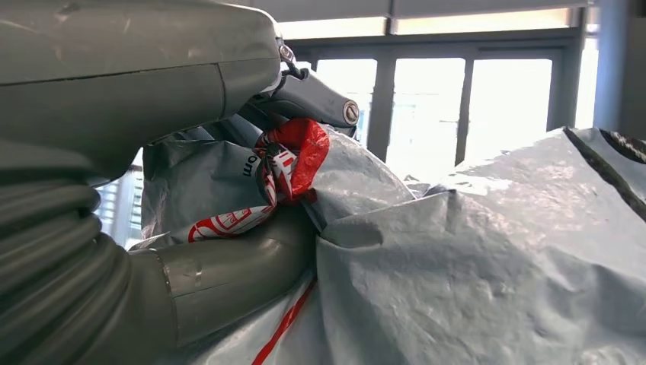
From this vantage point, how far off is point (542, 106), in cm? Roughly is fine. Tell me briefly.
The distance from the camera to point (542, 106) is 226 cm.
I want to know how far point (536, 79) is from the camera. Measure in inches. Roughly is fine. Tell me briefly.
The z-distance from the camera to point (536, 79) is 89 in.
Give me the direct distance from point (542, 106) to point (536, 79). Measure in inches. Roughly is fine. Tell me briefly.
The direct distance between point (542, 106) and point (536, 79) works out to 8 in.
